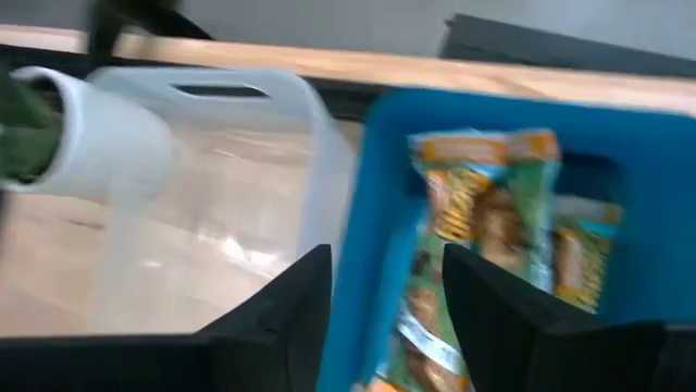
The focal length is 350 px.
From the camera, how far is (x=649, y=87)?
0.174 metres

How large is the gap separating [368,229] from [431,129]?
0.205 feet

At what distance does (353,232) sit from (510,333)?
0.302ft

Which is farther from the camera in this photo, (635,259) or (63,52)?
(63,52)

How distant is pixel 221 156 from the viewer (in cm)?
24.9

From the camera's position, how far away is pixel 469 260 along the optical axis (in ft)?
0.293

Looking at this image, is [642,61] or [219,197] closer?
[219,197]

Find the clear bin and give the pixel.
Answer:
(218, 186)

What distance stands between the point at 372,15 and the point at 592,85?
3.642ft

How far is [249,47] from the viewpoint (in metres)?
0.249

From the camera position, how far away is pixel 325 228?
22.1cm

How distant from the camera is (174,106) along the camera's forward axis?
23.1 cm

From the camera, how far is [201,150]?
0.254 meters

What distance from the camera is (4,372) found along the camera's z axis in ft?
0.116

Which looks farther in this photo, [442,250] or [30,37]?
[30,37]

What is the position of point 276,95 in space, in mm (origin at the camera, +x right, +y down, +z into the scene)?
(-38, -50, 173)

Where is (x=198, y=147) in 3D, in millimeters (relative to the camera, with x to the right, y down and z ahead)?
(-112, -35, 255)

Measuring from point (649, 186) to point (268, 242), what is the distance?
0.202 metres
